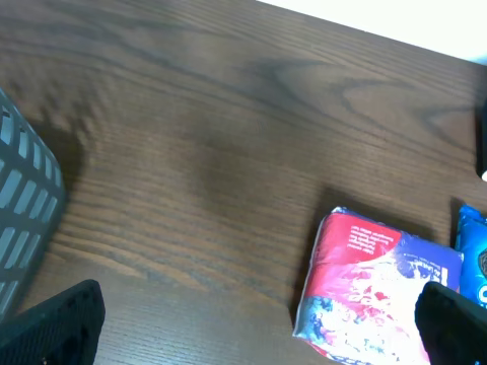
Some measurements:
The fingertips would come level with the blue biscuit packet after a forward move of 20.7 cm.
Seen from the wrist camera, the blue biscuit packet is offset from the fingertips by 23.0 cm right.
